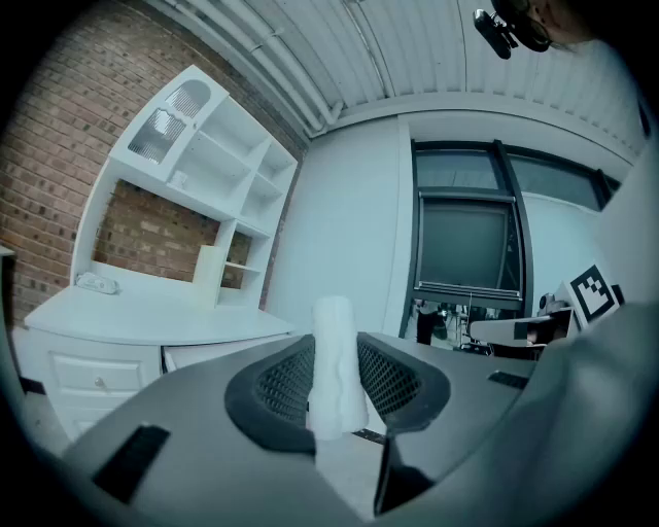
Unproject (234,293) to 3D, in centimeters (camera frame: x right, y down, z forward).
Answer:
(-66.8, 22.3, 95.7)

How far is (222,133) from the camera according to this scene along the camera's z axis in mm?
725

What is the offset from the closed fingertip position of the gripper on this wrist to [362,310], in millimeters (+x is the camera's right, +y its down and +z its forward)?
(188, 248, 813)

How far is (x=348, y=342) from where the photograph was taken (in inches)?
3.95

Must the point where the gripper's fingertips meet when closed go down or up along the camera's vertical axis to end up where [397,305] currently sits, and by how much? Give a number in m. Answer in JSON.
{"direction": "down", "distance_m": 0.193}

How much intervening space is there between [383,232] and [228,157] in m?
1.03

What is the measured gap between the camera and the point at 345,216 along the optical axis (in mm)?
1128

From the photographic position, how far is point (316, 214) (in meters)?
1.26

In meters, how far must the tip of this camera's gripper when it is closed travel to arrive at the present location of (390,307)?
0.82

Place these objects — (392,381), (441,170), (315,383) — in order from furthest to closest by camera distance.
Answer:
(441,170) → (315,383) → (392,381)

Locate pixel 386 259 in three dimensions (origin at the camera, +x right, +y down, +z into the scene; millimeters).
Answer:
(342, -11, 926)

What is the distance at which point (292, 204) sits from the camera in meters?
1.43

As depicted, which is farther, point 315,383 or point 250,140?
point 250,140

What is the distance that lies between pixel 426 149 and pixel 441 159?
190 mm

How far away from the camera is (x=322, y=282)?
42.95 inches

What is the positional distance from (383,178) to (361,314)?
0.98m

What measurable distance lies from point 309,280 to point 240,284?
0.54m

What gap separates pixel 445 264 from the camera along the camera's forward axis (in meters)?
1.00

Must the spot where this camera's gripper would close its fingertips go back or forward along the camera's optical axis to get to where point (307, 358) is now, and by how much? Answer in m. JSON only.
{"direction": "back", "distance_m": 0.018}

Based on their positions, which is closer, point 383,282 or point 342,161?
point 383,282

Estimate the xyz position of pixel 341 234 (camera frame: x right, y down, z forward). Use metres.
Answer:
(0.073, -0.200, 1.112)

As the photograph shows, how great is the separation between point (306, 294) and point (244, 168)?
0.94 metres

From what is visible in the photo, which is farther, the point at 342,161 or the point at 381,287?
the point at 342,161

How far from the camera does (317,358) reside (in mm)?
99

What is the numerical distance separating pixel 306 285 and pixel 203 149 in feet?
3.59

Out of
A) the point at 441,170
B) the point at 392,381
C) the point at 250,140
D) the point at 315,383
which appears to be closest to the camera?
the point at 392,381

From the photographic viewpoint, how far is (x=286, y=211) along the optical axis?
1.43 metres
